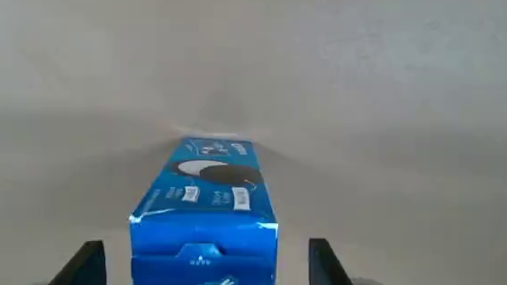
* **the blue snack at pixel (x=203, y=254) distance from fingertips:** 14 mm.
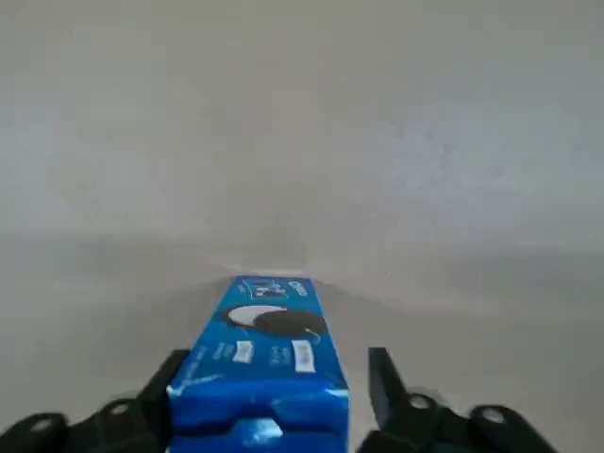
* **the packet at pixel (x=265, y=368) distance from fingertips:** 19 mm.
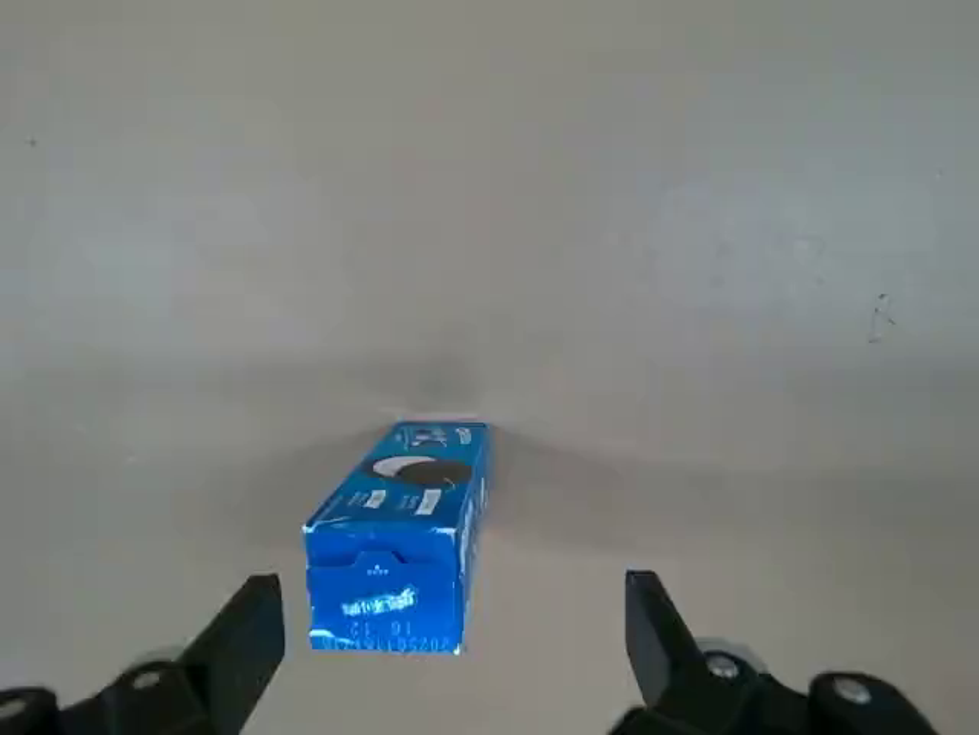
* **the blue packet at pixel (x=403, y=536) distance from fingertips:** 80 mm.
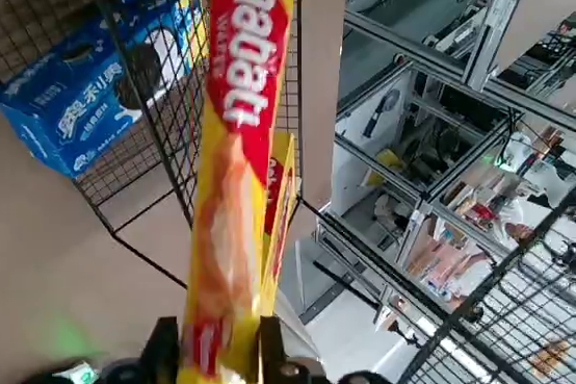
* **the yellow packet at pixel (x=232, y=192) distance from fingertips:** 61 mm.
